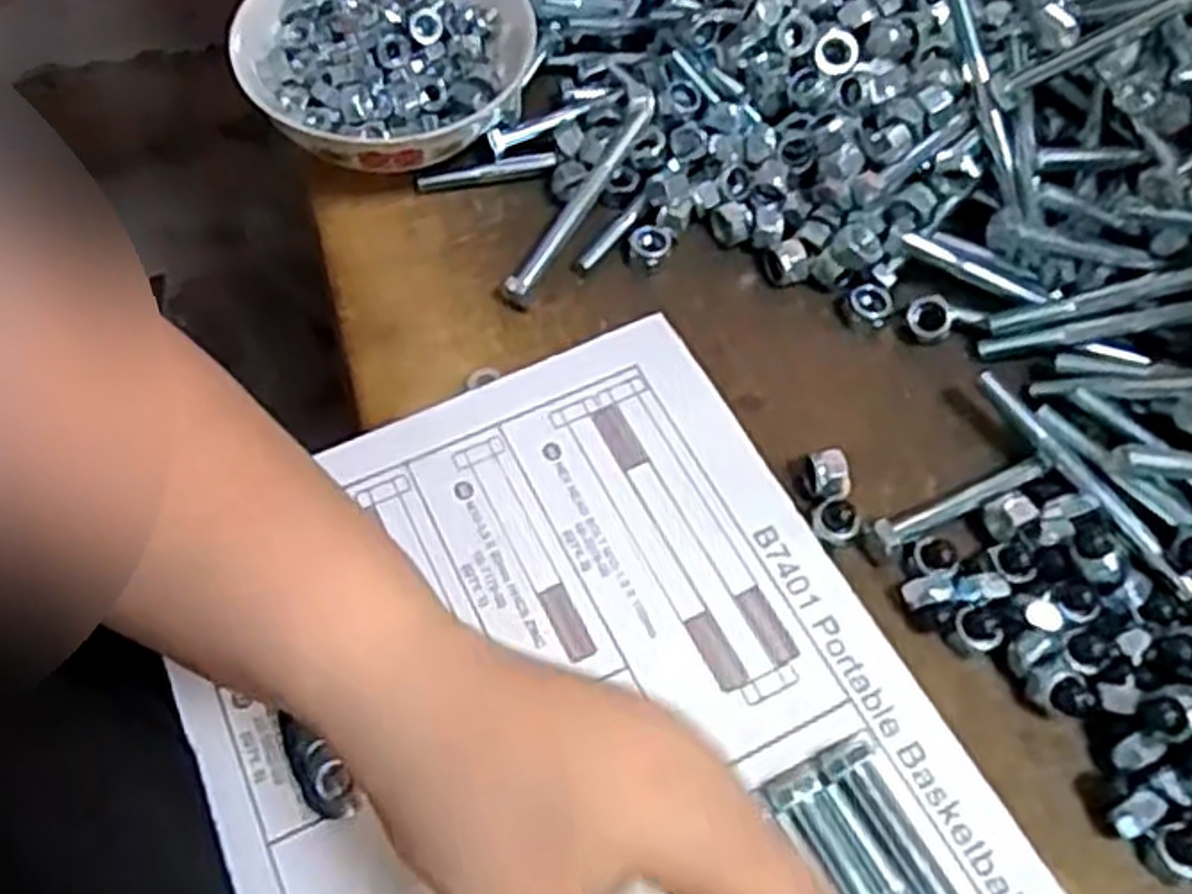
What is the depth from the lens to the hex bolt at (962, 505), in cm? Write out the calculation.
Opposite edges: (868, 551), (1032, 457)
Actual span across the view ≈ 6.9 cm
Span in the image = √((1032 - 868)² + (551 - 457)²) = 189 px
Focal length ≈ 1060 px
Distance = focal length · actual span / span in the image = 1060 · 6.9 / 189 = 38.7 cm
